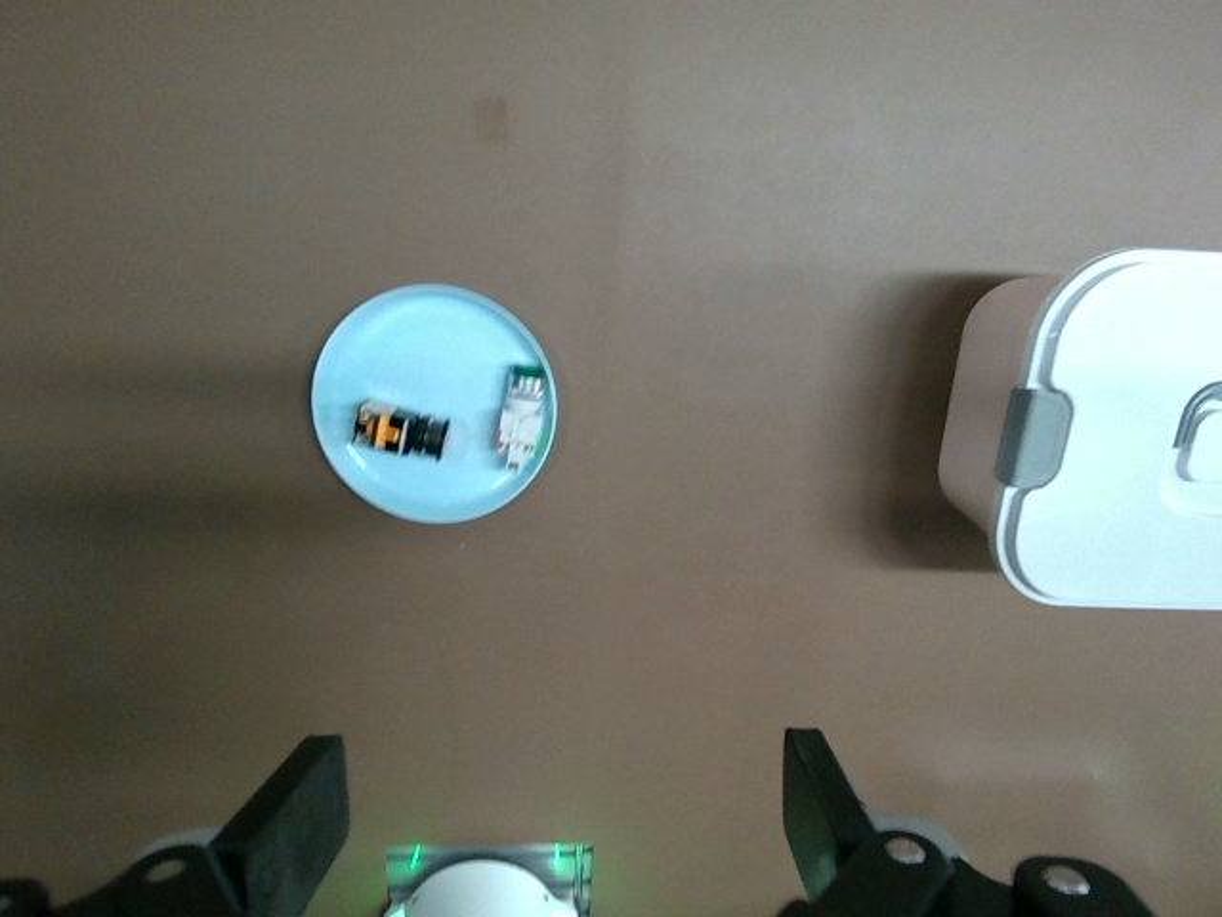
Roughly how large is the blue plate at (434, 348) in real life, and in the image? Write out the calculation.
Physical span ~ 18.6 cm
Edges: (312, 404), (556, 404)
Span in the image = 556 - 312 = 244 px
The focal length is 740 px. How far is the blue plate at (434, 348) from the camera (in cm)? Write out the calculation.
Depth = focal length * physical span / span in the image = 740 * 18.6 / 244 = 56.4 cm
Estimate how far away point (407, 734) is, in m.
0.66
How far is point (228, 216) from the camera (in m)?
0.53
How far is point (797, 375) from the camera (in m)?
0.60
